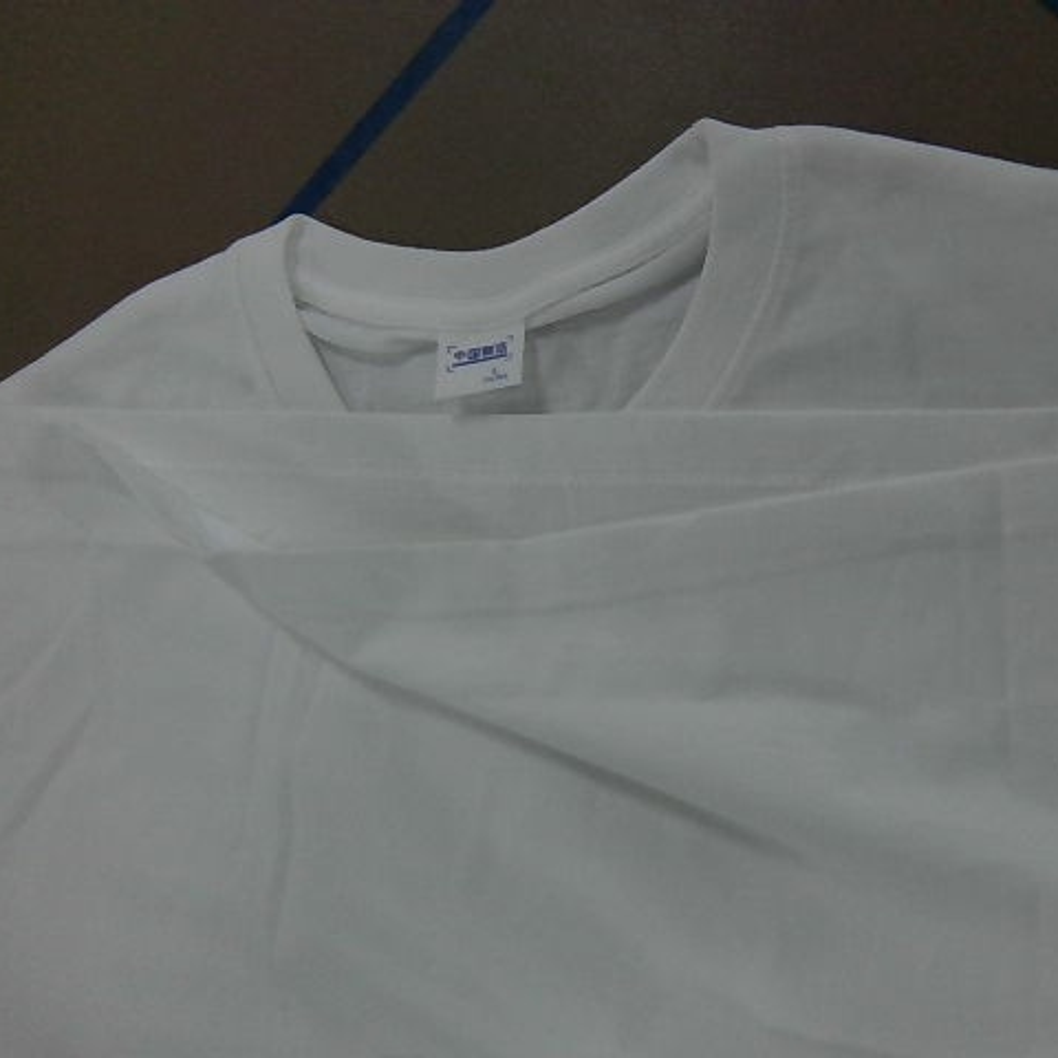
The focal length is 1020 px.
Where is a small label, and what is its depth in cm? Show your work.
Pixel: (479, 362)
Endpoints: (475, 334), (482, 391)
Apparent span = √((482 − 475)² + (391 − 334)²) = 57 px
Physical span ≈ 1.9 cm
Distance from the camera = focal length × physical span ÷ apparent span = 1020 × 1.9 ÷ 57 = 34.0 cm
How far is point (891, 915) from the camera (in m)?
0.272
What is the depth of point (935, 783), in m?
0.272
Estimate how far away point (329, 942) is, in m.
0.323
